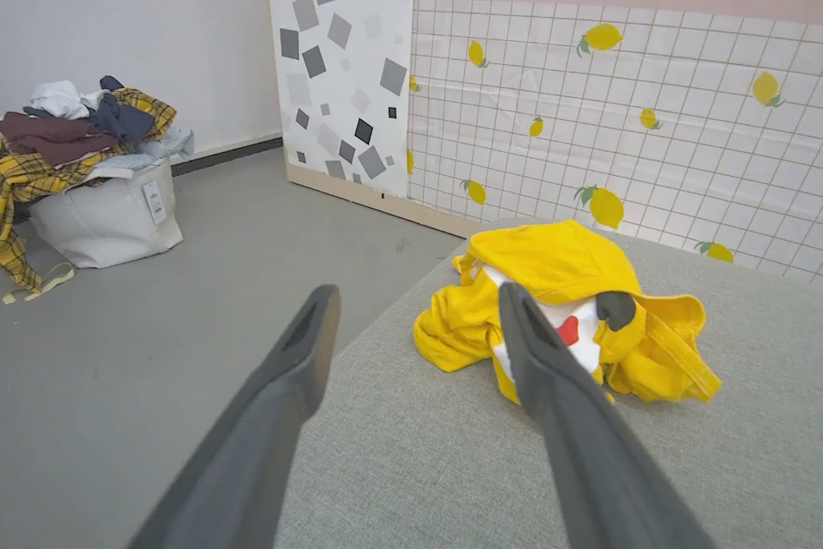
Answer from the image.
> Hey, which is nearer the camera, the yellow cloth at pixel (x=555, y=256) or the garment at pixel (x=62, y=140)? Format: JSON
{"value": "yellow cloth"}
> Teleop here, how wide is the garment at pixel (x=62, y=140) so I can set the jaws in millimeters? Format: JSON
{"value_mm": 103}
